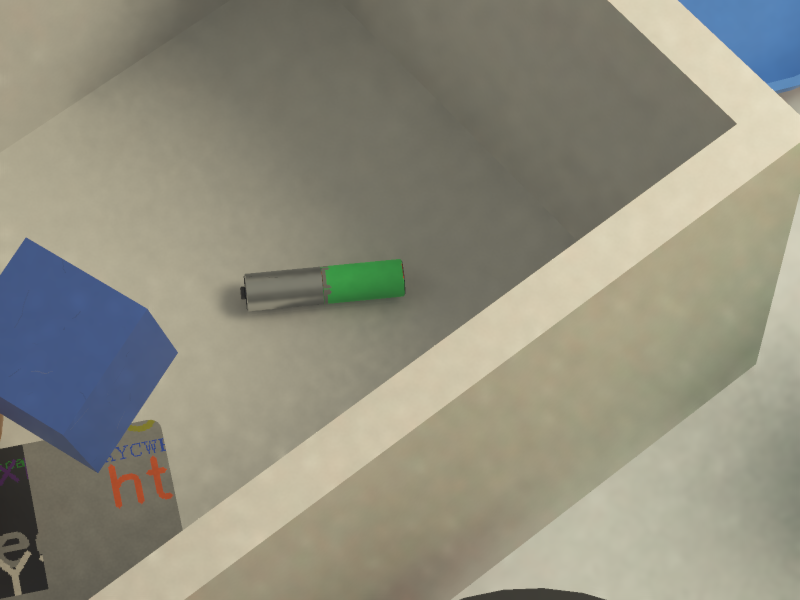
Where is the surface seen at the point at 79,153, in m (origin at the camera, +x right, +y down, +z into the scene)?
(-0.092, -0.042, 0.822)

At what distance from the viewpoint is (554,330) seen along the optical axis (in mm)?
666

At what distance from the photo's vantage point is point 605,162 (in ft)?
2.505

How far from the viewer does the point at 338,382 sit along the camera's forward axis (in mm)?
787

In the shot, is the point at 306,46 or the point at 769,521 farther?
the point at 306,46

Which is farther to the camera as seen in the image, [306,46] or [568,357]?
[306,46]

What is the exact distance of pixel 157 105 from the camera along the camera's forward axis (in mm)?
830

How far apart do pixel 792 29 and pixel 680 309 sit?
0.517 feet

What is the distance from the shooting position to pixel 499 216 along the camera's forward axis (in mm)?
813

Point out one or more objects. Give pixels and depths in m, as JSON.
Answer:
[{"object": "cube", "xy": [74, 355], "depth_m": 0.691}]

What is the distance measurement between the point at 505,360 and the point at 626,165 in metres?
0.114

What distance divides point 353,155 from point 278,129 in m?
0.023

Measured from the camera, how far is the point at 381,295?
2.604 ft

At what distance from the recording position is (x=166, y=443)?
77.7cm

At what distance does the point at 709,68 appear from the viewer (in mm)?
698

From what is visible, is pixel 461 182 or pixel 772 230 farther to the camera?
pixel 461 182

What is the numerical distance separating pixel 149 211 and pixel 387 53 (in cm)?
8.6

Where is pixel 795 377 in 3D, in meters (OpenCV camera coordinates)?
(0.109, 0.021, 0.792)
